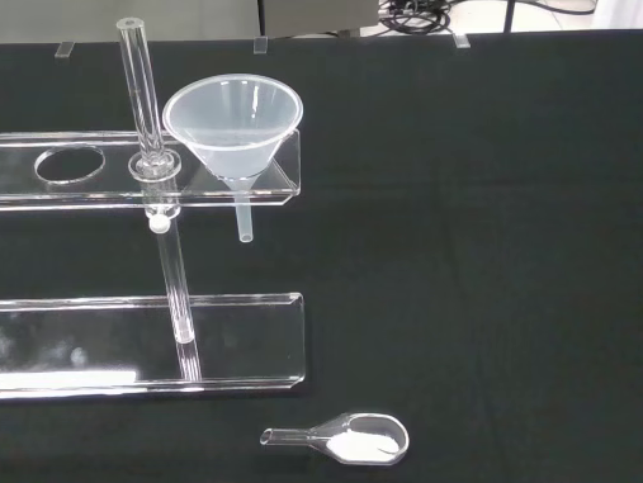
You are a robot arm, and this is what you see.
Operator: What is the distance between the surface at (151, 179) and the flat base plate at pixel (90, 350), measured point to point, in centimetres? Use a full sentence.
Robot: The distance separating the surface at (151, 179) and the flat base plate at pixel (90, 350) is roughly 20.0 centimetres.
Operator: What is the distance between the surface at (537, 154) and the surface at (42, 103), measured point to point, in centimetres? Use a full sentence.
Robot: The distance separating the surface at (537, 154) and the surface at (42, 103) is roughly 57.6 centimetres.
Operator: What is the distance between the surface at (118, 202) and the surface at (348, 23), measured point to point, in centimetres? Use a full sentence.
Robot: The distance separating the surface at (118, 202) and the surface at (348, 23) is roughly 147.7 centimetres.
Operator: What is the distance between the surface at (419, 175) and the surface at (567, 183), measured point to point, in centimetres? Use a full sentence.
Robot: The distance separating the surface at (419, 175) and the surface at (567, 183) is roughly 15.2 centimetres.
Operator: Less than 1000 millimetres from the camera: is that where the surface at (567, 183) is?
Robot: Yes.
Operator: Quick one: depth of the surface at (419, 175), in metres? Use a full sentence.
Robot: From the lens, the surface at (419, 175) is about 0.818 metres away.
